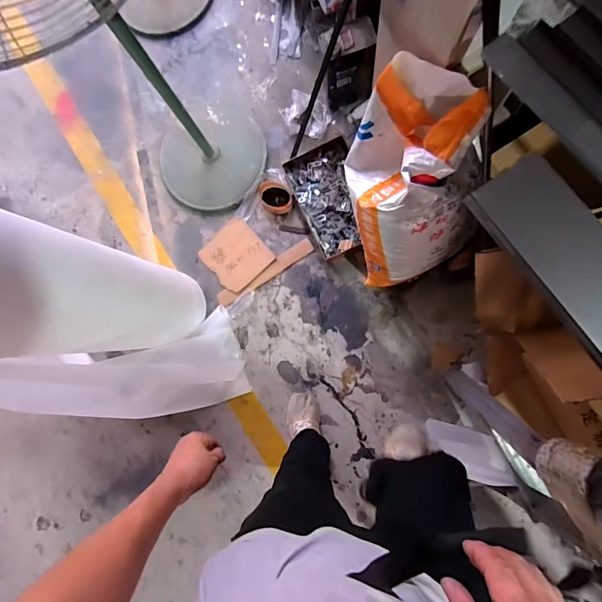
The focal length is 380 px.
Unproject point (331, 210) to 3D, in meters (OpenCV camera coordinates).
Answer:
(0.110, -0.330, 1.387)

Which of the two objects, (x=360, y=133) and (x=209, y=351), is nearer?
(x=360, y=133)

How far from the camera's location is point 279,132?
57.02 inches

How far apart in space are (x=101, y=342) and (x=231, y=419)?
599 mm

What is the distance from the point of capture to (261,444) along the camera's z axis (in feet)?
4.499

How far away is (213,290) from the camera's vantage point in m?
1.427

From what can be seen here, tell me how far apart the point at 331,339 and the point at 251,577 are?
3.216 ft

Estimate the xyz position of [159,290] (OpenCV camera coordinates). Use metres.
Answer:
(-0.406, -0.029, 1.090)

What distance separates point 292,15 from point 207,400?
5.050 ft

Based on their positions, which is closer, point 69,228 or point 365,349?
point 365,349

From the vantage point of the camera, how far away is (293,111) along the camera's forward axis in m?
1.439

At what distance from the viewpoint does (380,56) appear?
3.149ft

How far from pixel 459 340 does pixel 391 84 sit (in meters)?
0.845

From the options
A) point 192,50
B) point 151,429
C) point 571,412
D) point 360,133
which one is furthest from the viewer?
point 192,50

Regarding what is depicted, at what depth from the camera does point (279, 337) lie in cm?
140.6

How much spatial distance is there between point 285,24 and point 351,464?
5.585ft

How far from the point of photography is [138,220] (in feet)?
4.940

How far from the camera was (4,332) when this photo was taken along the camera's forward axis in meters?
0.681

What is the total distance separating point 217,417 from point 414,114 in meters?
1.153

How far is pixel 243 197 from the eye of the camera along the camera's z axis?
144.5 cm

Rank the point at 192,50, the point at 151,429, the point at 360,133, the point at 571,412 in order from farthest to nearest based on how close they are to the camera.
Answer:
the point at 192,50
the point at 151,429
the point at 571,412
the point at 360,133

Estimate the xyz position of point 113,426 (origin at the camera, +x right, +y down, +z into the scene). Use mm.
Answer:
(-740, 494, 1501)

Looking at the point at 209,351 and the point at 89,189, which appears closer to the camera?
the point at 209,351
